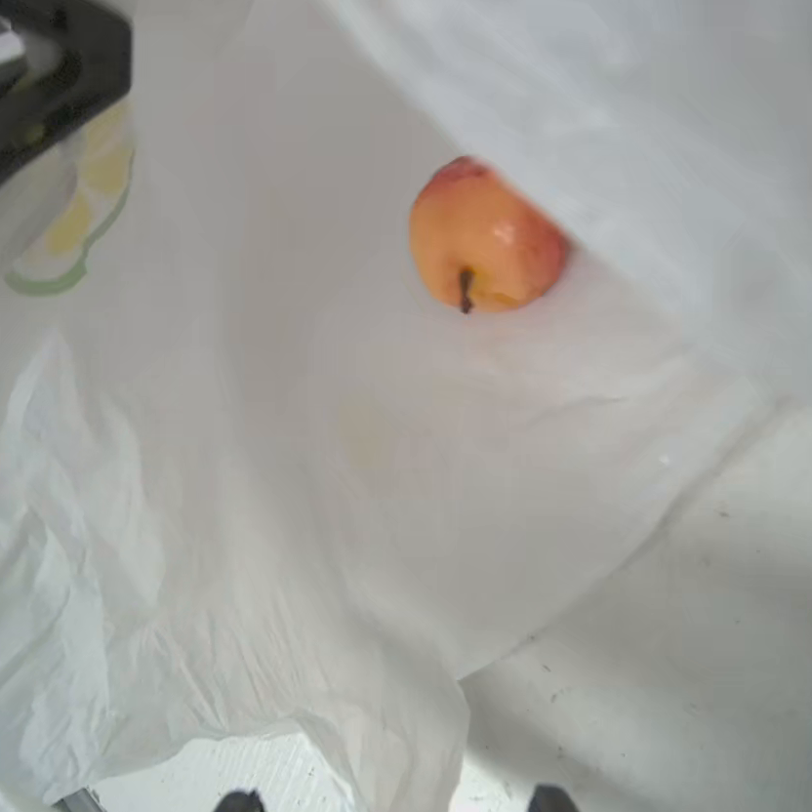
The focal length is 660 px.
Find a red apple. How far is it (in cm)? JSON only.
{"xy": [486, 244], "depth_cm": 20.6}
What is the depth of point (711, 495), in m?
0.175
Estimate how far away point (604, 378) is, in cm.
20.2
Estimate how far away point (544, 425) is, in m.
0.211
